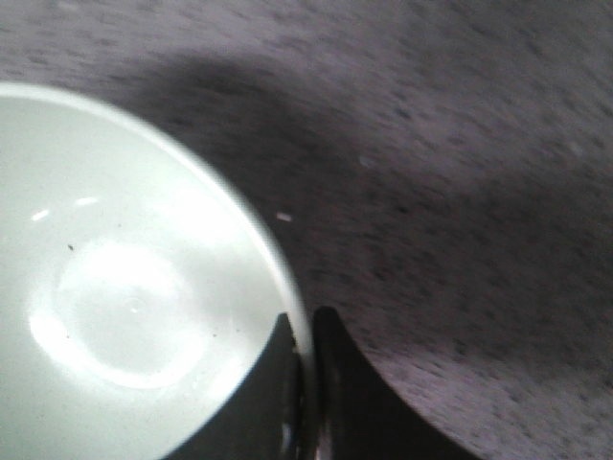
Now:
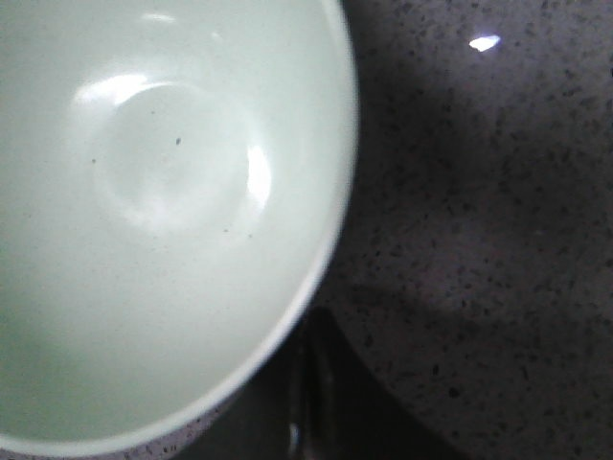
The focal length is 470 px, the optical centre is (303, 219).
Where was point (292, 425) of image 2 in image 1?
on the gripper
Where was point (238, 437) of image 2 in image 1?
on the gripper
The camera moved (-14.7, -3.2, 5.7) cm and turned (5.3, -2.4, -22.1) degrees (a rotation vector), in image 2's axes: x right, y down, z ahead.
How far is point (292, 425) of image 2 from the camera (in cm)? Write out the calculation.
Same point in image 1: it moves with the camera, so can't triangulate
Estimated depth ≈ 6.9 cm
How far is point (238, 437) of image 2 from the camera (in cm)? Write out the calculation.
Same point in image 1: it moves with the camera, so can't triangulate
Estimated depth ≈ 6.6 cm
